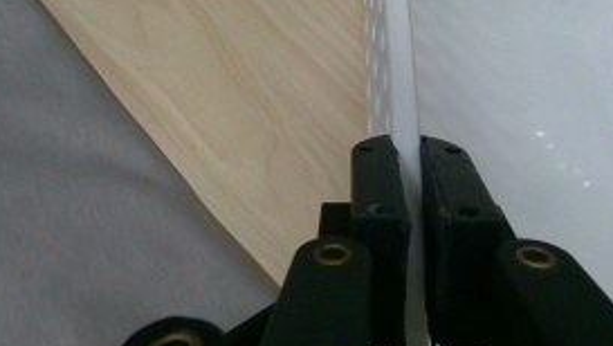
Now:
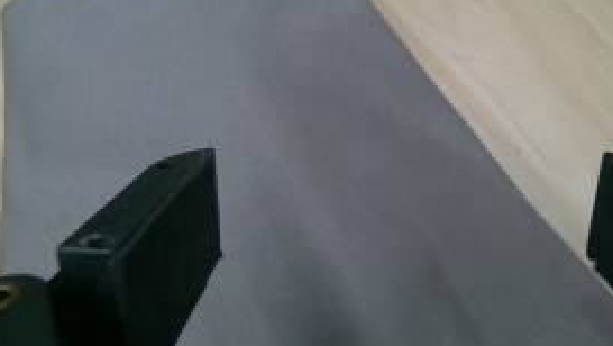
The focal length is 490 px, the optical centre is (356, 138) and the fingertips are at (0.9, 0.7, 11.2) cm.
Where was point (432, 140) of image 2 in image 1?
[95, 156]
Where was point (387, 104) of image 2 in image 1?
[49, 131]
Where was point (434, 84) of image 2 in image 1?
[115, 98]
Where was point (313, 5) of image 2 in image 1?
out of view
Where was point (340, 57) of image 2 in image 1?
[2, 94]
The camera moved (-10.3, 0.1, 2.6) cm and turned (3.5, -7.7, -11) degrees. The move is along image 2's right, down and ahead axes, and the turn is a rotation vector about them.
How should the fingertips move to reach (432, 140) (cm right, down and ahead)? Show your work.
Same point in image 1: (95, 156)
Lens distortion: small
Corrected for the turn = (95, 156) rotated by (-3.5, 7.7, 11) degrees = (172, 143)
Shift in x = 172 − 432 = -260 px
Pixels from centre = 172 − 356 = -184 px
Depth = (focal length × move right − pixels from centre × move ahead) ÷ shift = (490 × (-10.3) − (-184) × 2.6) ÷ (-260) = (-5047 − (-478.4)) ÷ (-260) = -4568.6 ÷ (-260) = 17.6 cm
Right of the camera = (x − centre x) × depth ÷ focal length = (432 − 356) × 17.6 ÷ 490 = 2.7 cm
Down from the camera = (y − centre y) × depth ÷ focal length = (140 − 138) × 17.6 ÷ 490 = 0.1 cm
Offset = (right, down, depth) − fingertips = (2.7, 0.1, 17.6) − (0.9, 0.7, 11.2) = (1.8, -0.6, 6.4) cm
Between the fingers? no
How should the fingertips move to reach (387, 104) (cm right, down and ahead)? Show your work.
Same point in image 1: (49, 131)
Lens distortion: small
Corrected for the turn = (49, 131) rotated by (-3.5, 7.7, 11) degrees = (138, 112)
Shift in x = 138 − 387 = -249 px
Pixels from centre = 138 − 356 = -218 px
Depth = (focal length × move right − pixels from centre × move ahead) ÷ shift = (490 × (-10.3) − (-218) × 2.6) ÷ (-249) = (-5047 − (-566.8)) ÷ (-249) = -4480.2 ÷ (-249) = 18.0 cm
Right of the camera = (x − centre x) × depth ÷ focal length = (387 − 356) × 18.0 ÷ 490 = 1.1 cm
Down from the camera = (y − centre y) × depth ÷ focal length = (104 − 138) × 18.0 ÷ 490 = -1.2 cm
Offset = (right, down, depth) − fingertips = (1.1, -1.2, 18.0) − (0.9, 0.7, 11.2) = (0.2, -1.9, 6.8) cm
Between the fingers? no
